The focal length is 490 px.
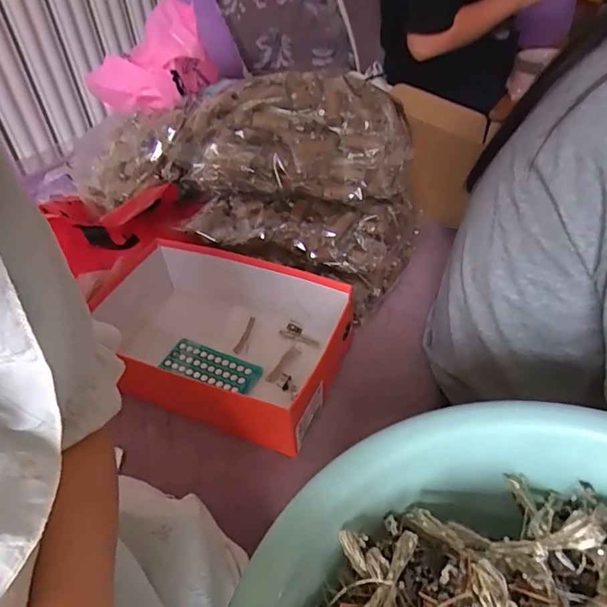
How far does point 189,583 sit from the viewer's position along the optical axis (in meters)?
0.35

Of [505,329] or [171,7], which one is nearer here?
[505,329]

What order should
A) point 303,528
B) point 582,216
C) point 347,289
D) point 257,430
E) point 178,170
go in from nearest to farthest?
point 303,528, point 582,216, point 257,430, point 347,289, point 178,170

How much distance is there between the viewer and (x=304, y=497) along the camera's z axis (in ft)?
0.98

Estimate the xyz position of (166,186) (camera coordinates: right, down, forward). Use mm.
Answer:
(-209, -179, 746)

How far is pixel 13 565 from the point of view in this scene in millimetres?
186

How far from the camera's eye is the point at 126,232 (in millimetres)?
739

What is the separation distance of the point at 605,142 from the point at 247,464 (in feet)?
1.54

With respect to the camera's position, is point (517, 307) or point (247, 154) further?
point (247, 154)

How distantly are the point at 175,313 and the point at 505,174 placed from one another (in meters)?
0.46

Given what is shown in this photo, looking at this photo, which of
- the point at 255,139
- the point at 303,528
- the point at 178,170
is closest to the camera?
the point at 303,528

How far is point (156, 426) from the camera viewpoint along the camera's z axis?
1.868 feet

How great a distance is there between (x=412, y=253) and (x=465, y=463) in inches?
18.81

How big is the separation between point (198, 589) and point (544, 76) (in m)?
0.61

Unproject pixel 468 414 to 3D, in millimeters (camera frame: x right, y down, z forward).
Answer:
(114, 77, 337)

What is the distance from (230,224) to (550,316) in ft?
1.42

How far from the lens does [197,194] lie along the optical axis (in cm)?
83.4

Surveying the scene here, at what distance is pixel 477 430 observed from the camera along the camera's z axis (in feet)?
1.10

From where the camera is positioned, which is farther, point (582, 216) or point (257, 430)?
point (257, 430)

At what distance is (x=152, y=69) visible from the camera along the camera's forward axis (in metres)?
0.87

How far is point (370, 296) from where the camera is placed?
2.276 ft

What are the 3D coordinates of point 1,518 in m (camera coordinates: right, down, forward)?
(-0.115, 0.082, 0.186)

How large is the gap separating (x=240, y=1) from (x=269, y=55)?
4.79 inches
